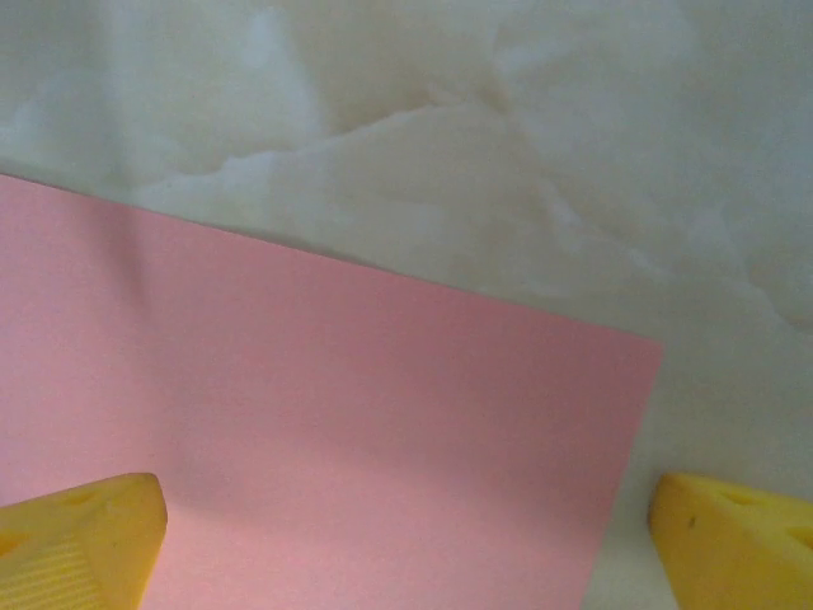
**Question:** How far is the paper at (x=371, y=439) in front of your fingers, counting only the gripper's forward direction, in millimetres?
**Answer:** Looking down the gripper's axis, the fingertips are behind the paper at (x=371, y=439) by 9 millimetres.

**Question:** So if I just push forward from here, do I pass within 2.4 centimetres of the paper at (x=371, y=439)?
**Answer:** yes

